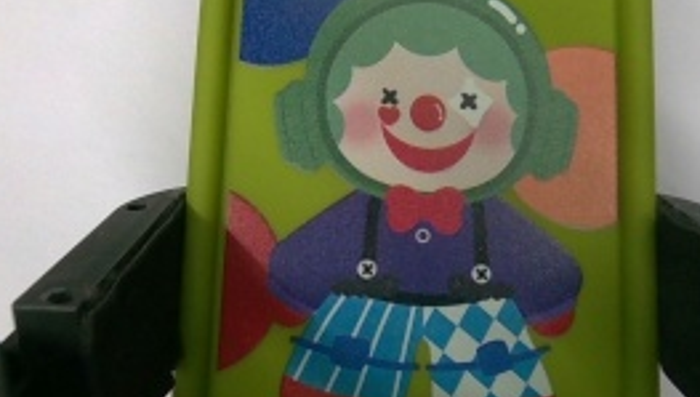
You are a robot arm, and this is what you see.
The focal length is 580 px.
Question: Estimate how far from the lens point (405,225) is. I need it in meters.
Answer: 0.080m.

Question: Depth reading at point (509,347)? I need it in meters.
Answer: 0.078m.

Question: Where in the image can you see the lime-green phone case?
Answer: (432,126)

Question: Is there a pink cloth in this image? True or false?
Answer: False.

